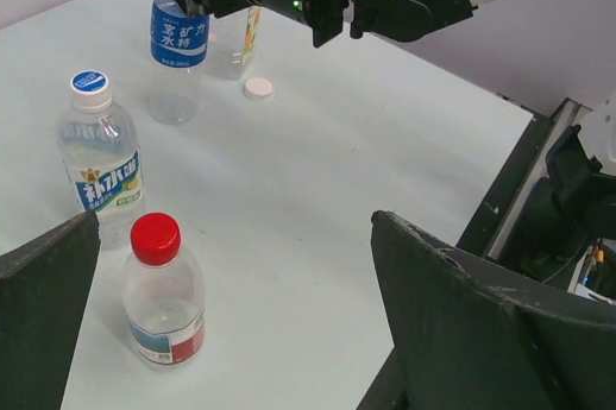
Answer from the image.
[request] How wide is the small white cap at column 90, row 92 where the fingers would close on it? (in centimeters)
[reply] 2.9 cm.
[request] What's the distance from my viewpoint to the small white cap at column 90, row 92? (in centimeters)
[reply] 34.6 cm.
